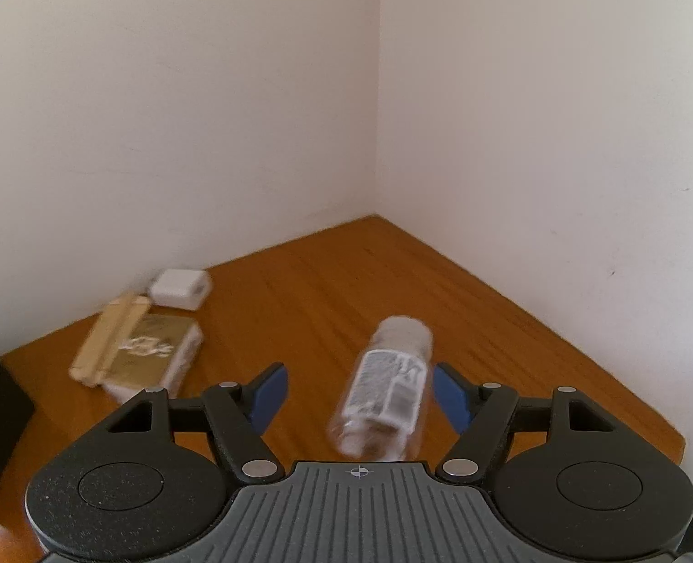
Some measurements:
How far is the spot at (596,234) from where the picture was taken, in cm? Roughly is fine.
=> The spot at (596,234) sits about 16 cm away.
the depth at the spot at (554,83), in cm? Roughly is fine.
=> Depth: 15 cm.
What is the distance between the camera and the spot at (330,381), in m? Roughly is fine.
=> Somewhere near 0.20 m.
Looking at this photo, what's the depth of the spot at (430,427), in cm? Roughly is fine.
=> Around 17 cm.
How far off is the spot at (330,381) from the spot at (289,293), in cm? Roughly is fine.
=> Around 9 cm, point to point.
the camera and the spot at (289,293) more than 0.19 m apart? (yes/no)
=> Yes
